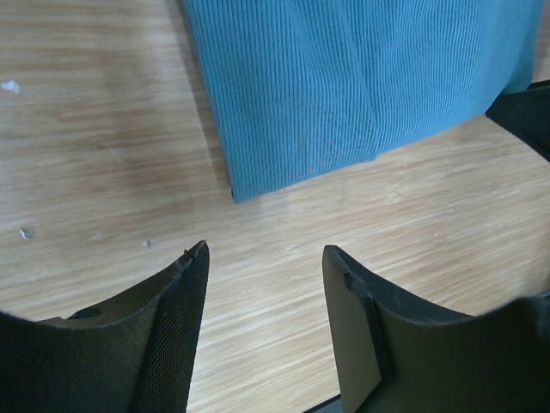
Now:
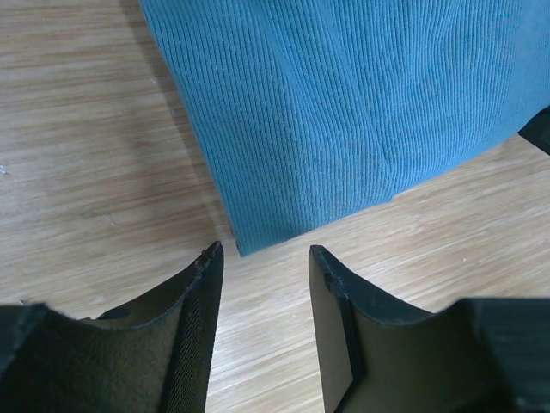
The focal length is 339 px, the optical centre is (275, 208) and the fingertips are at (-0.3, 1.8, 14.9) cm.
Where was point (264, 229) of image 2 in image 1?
[260, 174]
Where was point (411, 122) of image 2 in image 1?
[396, 84]
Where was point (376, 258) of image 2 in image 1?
[357, 223]
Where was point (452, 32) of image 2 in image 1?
[435, 5]
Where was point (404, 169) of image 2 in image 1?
[388, 129]
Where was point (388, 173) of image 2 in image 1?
[375, 130]
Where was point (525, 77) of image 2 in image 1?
[494, 58]
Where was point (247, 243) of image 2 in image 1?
[243, 189]
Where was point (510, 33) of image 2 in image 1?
[483, 12]
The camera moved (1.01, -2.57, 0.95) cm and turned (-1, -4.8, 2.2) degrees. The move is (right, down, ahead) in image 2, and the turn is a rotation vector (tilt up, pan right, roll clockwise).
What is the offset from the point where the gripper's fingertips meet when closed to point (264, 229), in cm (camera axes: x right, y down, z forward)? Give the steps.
Match in image 1: (260, 174)
Lens distortion: small
Without the rotation = (260, 174) rotated by (1, 4.8, -2.2) degrees = (287, 168)
Parallax in y = 168 - 229 = -61 px
Pixels from centre = 168 - 208 = -40 px
Depth = (focal length · move down - pixels from centre · move ahead) / parallax = (339 · (-2.57) - (-40) · 0.95) / (-61) = (-871.23 - (-38)) / (-61) = -833.23 / (-61) = 13.7 cm
Right of the camera = (x - centre x) · depth / focal length = (264 - 275) · 13.7 / 339 = -0.4 cm
Down from the camera = (y - centre y) · depth / focal length = (229 - 208) · 13.7 / 339 = 0.8 cm
From the fingertips = (right, down, depth) - fingertips = (-0.4, 0.8, 13.7) - (-0.3, 1.8, 14.9) = (-0.1, -1.0, -1.2) cm
Between the fingers? maybe
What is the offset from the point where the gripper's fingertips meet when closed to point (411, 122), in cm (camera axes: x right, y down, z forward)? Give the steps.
Match in image 1: (396, 84)
Lens distortion: small
Without the rotation = (396, 84) rotated by (1, 4.8, -2.2) degrees = (425, 68)
Parallax in y = 68 - 122 = -54 px
Pixels from centre = 68 - 208 = -140 px
Depth = (focal length · move down - pixels from centre · move ahead) / parallax = (339 · (-2.57) - (-140) · 0.95) / (-54) = (-871.23 - (-133)) / (-54) = -738.23 / (-54) = 13.7 cm
Right of the camera = (x - centre x) · depth / focal length = (411 - 275) · 13.7 / 339 = 5.5 cm
Down from the camera = (y - centre y) · depth / focal length = (122 - 208) · 13.7 / 339 = -3.5 cm
From the fingertips = (right, down, depth) - fingertips = (5.5, -3.5, 13.7) - (-0.3, 1.8, 14.9) = (5.8, -5.3, -1.2) cm
Between the fingers? no
